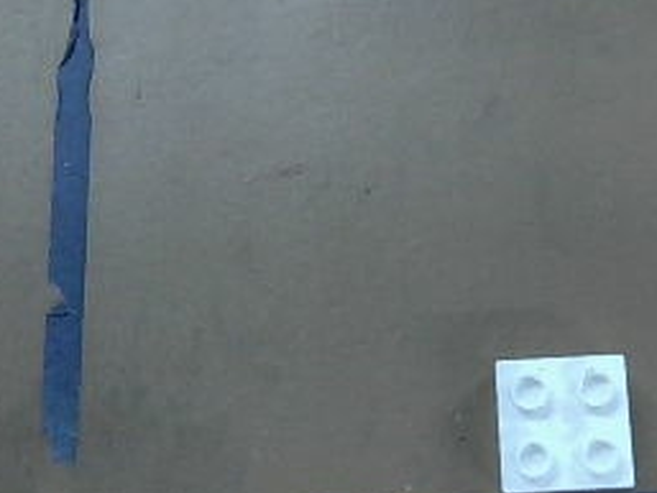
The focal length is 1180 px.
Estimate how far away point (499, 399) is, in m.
0.28
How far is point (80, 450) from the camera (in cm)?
30.4
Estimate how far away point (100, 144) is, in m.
0.32
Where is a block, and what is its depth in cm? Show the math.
Pixel: (561, 407)
Edges: (561, 359), (568, 489)
Size in the image = sqrt((568 - 561)^2 + (489 - 359)^2) = 130 px
Physical size: about 3.1 cm
Depth = focal length * physical size / size in the image = 1180 * 3.1 / 130 = 28.1 cm
